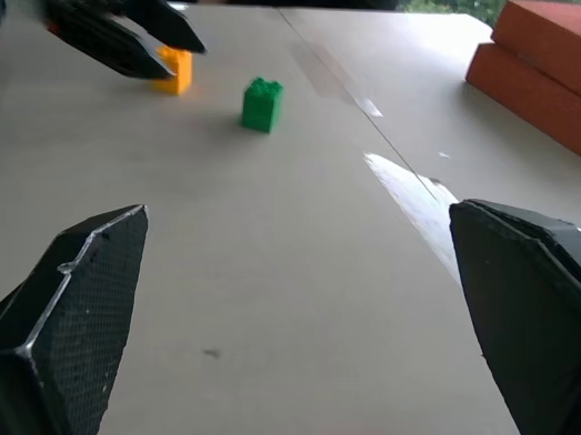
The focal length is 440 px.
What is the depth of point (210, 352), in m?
0.228
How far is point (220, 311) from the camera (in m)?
0.249
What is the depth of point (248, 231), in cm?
30.0
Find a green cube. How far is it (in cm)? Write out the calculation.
Position in the image: (262, 95)
Opposite edges: (256, 129), (266, 81)
Size in the image = √((266 - 256)² + (129 - 81)²) = 49 px
Physical size ≈ 4.4 cm
Depth = focal length × physical size / size in the image = 440 × 4.4 / 49 = 39.5 cm
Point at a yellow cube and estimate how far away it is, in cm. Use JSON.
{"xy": [178, 60], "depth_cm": 43.0}
